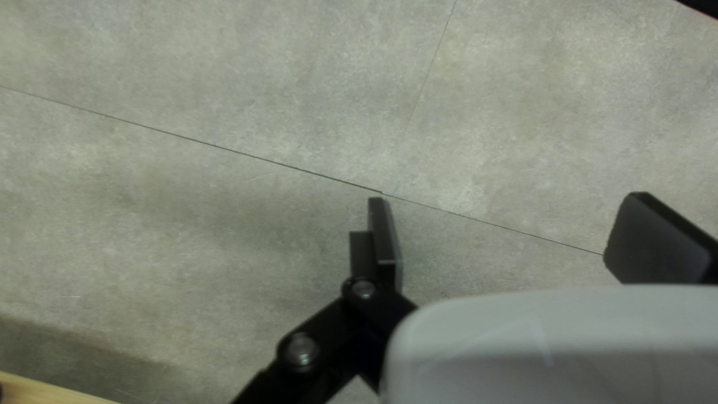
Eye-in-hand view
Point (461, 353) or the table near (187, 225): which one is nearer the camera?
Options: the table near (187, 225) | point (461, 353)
point (461, 353)
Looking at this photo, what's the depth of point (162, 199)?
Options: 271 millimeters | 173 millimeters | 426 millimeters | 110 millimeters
271 millimeters
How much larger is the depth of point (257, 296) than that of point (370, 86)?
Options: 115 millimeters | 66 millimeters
66 millimeters
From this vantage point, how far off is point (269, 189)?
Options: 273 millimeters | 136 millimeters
273 millimeters
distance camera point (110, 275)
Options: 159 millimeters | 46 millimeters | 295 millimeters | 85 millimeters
295 millimeters
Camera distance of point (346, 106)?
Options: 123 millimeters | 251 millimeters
251 millimeters
